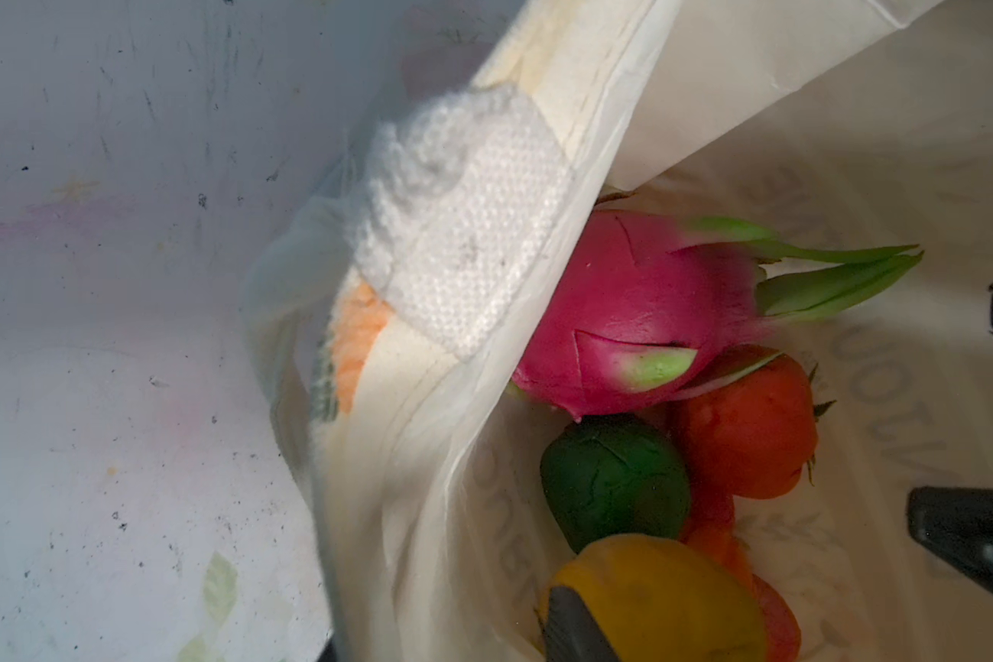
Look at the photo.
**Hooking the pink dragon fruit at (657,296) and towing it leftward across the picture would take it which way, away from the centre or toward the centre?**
Toward the centre

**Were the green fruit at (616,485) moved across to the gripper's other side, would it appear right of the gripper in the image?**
No

